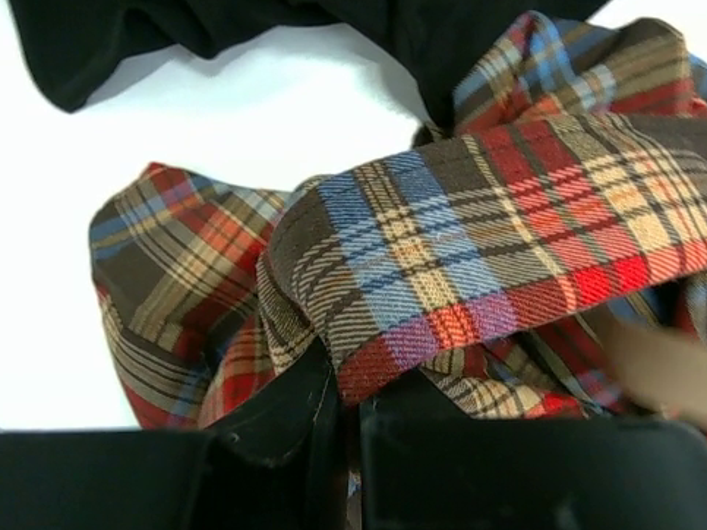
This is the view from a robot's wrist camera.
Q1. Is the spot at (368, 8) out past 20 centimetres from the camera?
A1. yes

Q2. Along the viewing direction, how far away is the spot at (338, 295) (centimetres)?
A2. 11.8 centimetres

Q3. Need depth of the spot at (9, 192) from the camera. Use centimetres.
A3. 33.6 centimetres

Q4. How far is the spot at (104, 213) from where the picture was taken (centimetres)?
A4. 32.3 centimetres

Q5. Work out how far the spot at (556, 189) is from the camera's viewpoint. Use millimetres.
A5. 134 millimetres

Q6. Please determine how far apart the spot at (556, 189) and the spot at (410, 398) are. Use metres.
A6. 0.069 metres

